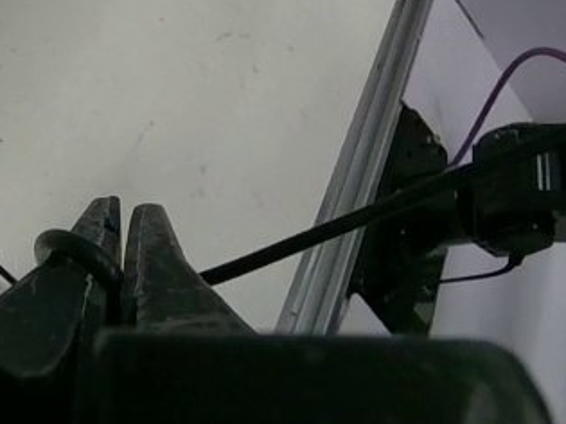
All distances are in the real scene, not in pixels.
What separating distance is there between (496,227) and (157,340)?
20.77 inches

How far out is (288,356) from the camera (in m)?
0.03

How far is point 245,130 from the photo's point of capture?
1.618ft

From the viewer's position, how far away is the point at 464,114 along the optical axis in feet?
2.49

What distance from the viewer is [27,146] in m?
0.35

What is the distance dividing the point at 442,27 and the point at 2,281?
1.851ft

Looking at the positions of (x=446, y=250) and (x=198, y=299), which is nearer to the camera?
(x=198, y=299)

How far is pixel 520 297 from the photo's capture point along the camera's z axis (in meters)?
0.79

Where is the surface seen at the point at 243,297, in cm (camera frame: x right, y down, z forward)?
(-2.7, 5.4, 46.4)

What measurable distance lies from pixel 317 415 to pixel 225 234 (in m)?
0.43

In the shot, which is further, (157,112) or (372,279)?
(372,279)

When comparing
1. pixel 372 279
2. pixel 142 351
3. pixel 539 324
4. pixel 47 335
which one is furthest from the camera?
pixel 539 324

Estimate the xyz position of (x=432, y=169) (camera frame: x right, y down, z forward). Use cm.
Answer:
(13.0, -3.9, 66.3)

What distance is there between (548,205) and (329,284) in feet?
0.52

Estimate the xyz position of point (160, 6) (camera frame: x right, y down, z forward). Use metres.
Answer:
(-0.079, -0.135, 0.447)

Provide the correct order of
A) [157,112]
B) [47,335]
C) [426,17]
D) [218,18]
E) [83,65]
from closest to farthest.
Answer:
[47,335]
[83,65]
[157,112]
[218,18]
[426,17]

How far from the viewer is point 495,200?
0.53m

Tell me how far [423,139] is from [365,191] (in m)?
0.12

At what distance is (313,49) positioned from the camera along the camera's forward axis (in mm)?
575

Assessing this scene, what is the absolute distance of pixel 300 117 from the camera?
0.55 m

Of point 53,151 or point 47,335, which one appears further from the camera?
point 53,151

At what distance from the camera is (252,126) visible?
0.50 m

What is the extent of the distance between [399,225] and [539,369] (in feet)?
0.94
